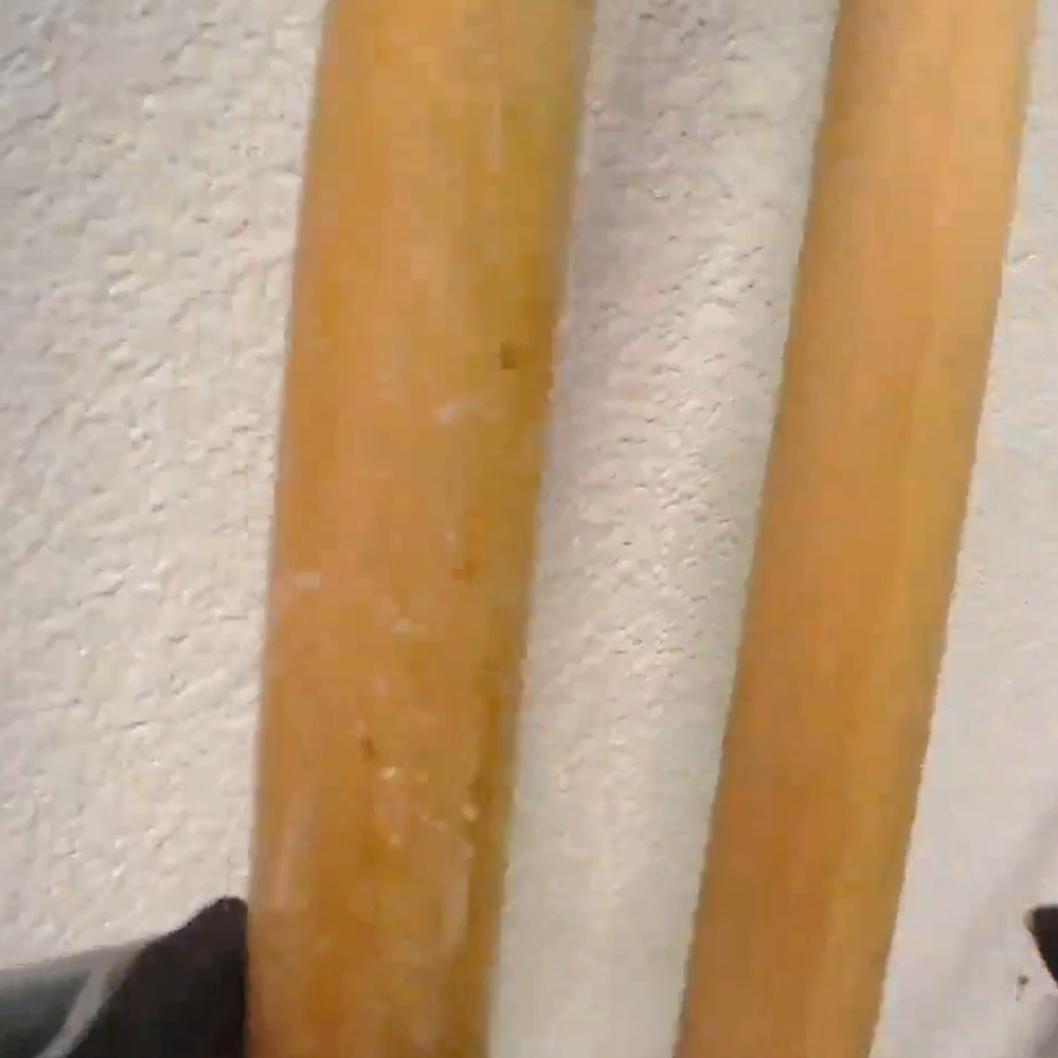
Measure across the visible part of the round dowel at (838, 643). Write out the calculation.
Real size ≈ 2.9 cm
Endpoints: (741, 628), (942, 659)
Size in pixels = √((942 − 741)² + (659 − 628)²) = 203 px
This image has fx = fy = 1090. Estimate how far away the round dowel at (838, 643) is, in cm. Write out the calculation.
Depth = focal length × real size ÷ size in pixels = 1090 × 2.9 ÷ 203 = 15.6 cm
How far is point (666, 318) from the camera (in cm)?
21.8
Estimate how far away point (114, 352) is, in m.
0.16
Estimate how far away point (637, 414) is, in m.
0.22
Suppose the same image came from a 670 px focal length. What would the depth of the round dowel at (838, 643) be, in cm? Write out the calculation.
Depth = focal length × real size ÷ size in pixels = 670 × 2.9 ÷ 203 = 9.6 cm
